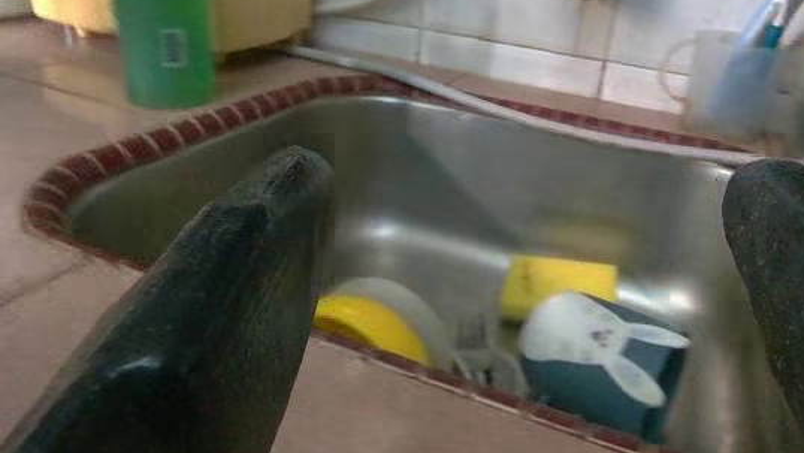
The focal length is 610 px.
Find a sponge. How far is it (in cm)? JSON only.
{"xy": [540, 277], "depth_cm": 49.6}
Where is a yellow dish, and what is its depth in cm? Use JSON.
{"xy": [363, 320], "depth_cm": 31.3}
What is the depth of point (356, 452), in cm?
16.9
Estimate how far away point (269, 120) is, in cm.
46.1
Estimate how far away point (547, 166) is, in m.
0.50
